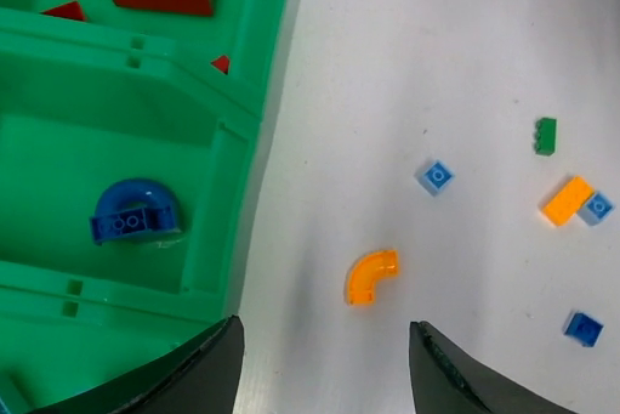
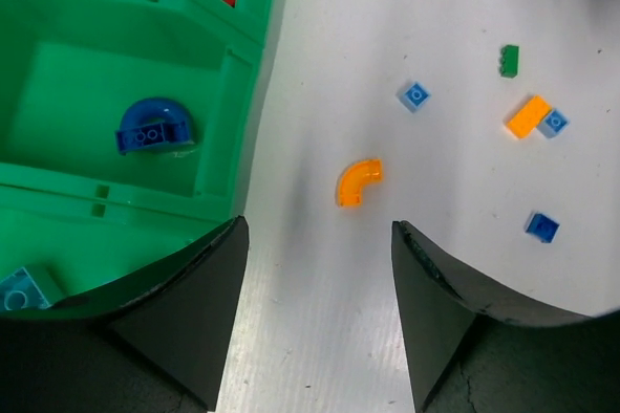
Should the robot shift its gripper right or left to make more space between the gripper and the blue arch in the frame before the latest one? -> Right
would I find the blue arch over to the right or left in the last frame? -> Left
